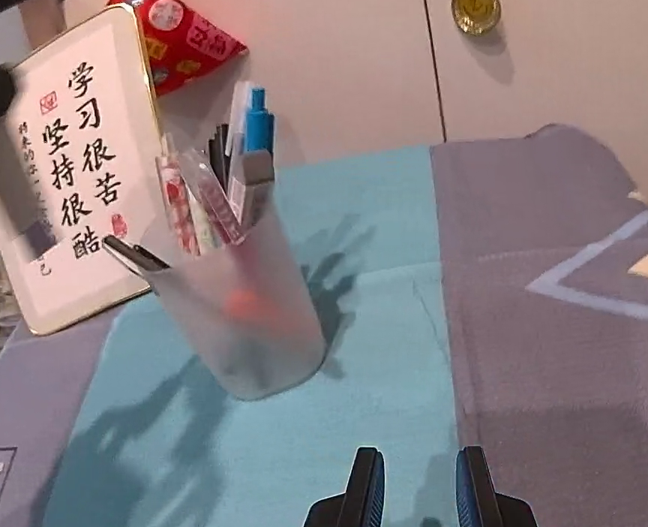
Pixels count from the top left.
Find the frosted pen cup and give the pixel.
(247, 309)
